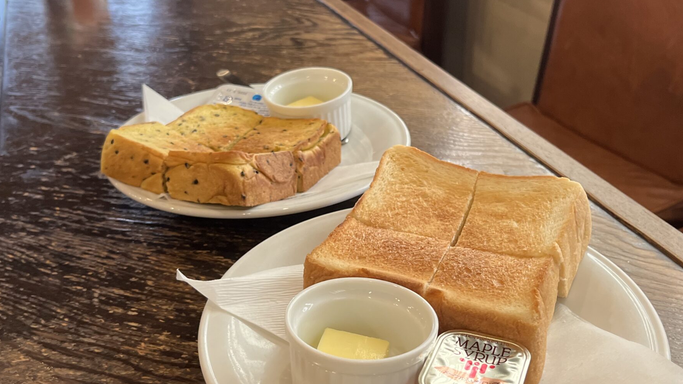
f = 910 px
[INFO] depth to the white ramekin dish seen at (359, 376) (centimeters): 36.6
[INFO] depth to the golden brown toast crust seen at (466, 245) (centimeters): 45.8
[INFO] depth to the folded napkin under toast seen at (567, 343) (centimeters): 41.9
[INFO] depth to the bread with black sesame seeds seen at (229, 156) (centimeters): 52.2
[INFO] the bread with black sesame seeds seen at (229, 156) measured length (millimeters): 143
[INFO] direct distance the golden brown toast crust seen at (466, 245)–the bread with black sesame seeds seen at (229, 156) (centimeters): 15.0
